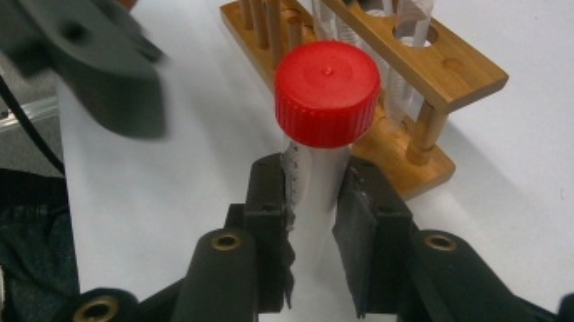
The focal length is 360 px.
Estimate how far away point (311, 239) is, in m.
0.106
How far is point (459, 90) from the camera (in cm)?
15.9
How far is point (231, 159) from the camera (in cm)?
25.2
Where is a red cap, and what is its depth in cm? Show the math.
Position in the image: (327, 75)
Endpoints: (327, 42), (327, 147)
Span in pixels = 147 - 42 = 105 px
Real span ~ 1.7 cm
Depth = focal length * real span / span in pixels = 360 * 1.7 / 105 = 5.8 cm
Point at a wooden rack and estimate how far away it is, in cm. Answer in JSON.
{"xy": [444, 69], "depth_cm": 16.7}
